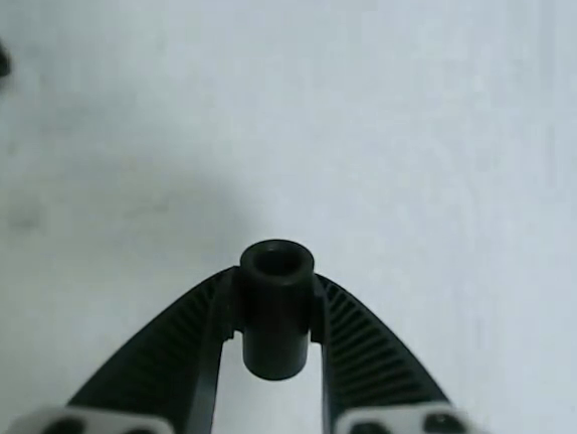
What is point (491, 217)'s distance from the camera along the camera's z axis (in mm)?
157

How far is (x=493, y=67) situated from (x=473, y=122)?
0.019m

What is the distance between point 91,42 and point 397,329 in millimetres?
145

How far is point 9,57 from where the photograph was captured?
0.156m

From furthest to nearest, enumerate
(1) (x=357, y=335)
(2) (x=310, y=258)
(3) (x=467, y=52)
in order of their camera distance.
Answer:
(3) (x=467, y=52) > (2) (x=310, y=258) > (1) (x=357, y=335)

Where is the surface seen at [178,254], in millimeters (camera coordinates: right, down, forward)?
(-39, 13, 162)

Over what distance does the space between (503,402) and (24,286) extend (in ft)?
0.583

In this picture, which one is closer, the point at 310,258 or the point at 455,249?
the point at 310,258

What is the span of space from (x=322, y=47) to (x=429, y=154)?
2.02 inches

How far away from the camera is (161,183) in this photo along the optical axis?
0.160 m

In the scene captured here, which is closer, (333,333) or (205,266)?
(333,333)

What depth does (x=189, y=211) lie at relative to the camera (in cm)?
16.0

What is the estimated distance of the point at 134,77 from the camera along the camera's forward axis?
6.14 inches

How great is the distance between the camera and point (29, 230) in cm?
16.3

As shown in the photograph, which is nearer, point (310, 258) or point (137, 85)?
point (310, 258)

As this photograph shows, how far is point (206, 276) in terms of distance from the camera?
6.40 inches

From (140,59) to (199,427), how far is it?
12.1 cm

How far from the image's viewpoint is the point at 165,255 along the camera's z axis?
16.2 cm

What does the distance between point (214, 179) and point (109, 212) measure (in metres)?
0.039

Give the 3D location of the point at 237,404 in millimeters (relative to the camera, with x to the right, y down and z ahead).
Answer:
(-19, 69, 166)

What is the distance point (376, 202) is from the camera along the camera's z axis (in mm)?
158

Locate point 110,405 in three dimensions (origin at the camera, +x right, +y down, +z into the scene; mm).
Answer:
(-31, 33, 80)

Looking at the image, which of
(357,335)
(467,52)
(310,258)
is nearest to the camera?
(357,335)
